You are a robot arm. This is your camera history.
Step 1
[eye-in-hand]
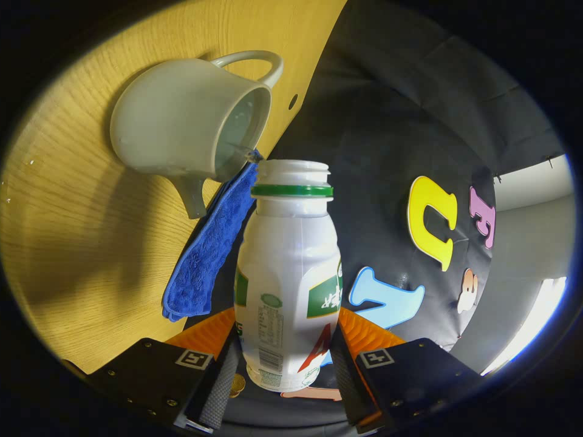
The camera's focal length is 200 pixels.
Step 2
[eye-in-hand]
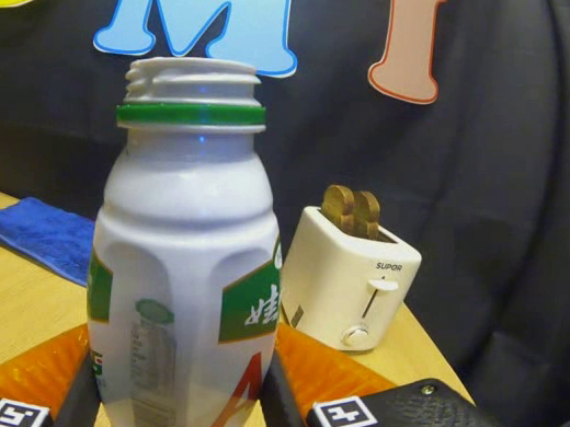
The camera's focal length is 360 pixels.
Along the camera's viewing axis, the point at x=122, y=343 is 8 cm out.
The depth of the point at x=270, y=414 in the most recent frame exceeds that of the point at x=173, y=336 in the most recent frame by 2 cm.
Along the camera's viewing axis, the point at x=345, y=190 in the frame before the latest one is 49 cm out.
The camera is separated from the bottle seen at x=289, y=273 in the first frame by 8 cm.
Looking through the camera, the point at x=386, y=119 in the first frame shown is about 55 cm away.
